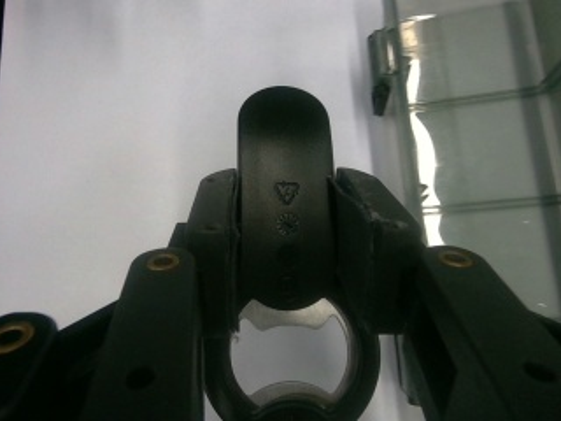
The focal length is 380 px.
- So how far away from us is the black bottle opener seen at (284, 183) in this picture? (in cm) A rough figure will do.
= 10
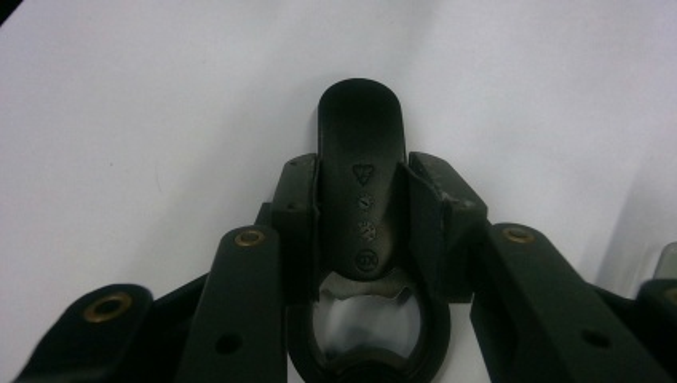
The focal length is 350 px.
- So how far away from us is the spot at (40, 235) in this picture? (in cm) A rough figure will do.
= 11
